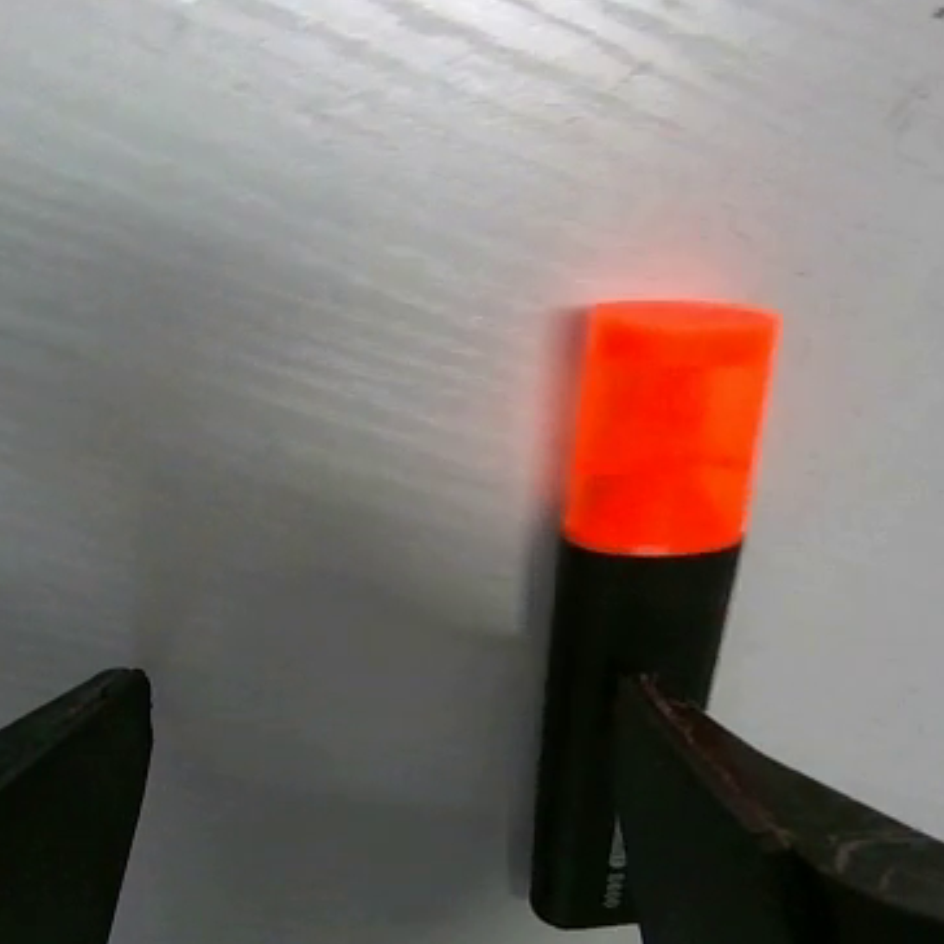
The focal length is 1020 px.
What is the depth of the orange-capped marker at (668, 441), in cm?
14.1
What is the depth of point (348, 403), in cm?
14.2
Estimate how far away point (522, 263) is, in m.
0.14
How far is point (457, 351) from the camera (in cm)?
14.1
